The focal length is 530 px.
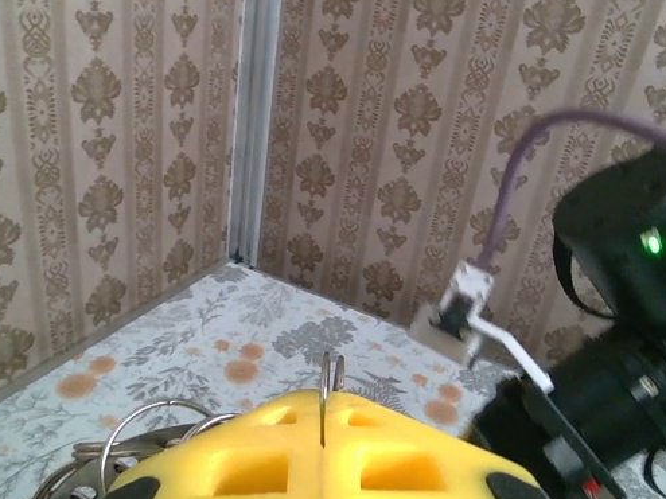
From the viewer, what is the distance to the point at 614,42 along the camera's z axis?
23.47 inches

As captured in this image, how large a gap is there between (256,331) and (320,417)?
638 mm

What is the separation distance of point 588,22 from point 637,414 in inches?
19.84

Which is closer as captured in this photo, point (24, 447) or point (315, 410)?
point (315, 410)

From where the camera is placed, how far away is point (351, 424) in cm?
7.9

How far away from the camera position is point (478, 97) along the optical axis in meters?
0.681

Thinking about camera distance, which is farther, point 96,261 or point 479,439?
point 96,261

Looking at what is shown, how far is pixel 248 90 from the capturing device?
798mm

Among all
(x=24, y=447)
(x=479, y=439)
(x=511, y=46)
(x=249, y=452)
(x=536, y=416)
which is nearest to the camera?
(x=249, y=452)

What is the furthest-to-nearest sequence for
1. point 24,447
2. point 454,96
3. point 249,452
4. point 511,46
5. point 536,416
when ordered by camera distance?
point 454,96, point 511,46, point 24,447, point 536,416, point 249,452

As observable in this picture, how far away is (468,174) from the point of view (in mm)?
721

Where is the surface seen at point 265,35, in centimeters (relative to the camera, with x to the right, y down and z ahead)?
(-10.0, -31.8, 76.0)

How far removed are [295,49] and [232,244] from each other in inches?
13.67

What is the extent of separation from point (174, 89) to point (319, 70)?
0.710ft

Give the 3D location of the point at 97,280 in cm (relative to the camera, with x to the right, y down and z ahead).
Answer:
(-30.0, 3.9, 65.6)

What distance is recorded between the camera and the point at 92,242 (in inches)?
24.74

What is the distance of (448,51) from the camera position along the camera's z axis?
67.6 cm

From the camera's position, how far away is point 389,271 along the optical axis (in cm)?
82.8

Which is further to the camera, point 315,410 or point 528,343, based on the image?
point 528,343

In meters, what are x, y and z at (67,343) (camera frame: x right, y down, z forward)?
(-0.331, 0.117, 0.644)

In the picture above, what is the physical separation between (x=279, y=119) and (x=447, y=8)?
29.9 cm

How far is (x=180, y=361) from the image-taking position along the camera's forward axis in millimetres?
630

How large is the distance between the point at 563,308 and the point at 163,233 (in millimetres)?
567
